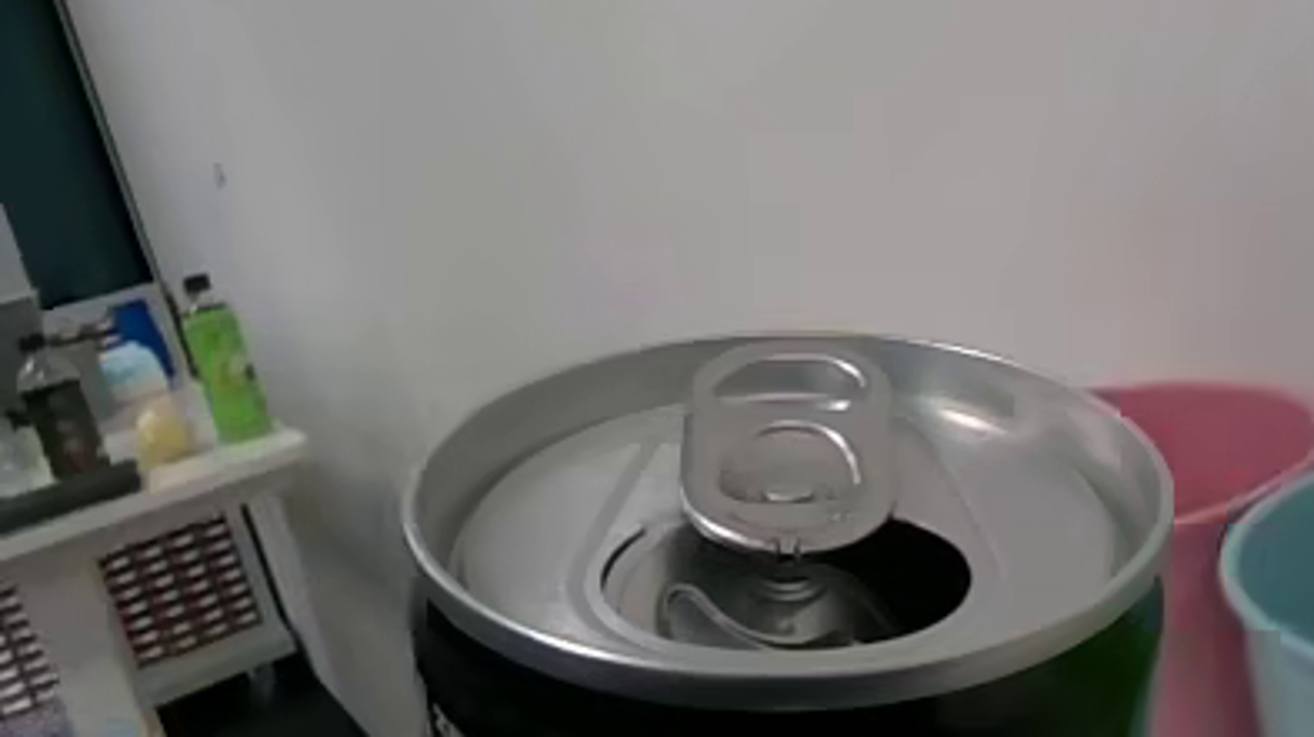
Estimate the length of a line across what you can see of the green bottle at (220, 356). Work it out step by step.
Real size ≈ 20.7 cm
Edges: (193, 274), (248, 439)
Size in pixels = sqrt((248 - 193)^2 + (439 - 274)^2) = 174 px
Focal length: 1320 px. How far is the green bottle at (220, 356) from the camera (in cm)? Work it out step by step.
Depth = focal length * real size / size in pixels = 1320 * 20.7 / 174 = 157.0 cm
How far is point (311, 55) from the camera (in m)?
1.481
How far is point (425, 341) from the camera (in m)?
1.492
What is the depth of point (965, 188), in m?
0.617
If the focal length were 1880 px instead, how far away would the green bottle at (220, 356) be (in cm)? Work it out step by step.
Depth = focal length * real size / size in pixels = 1880 * 20.7 / 174 = 223.7 cm
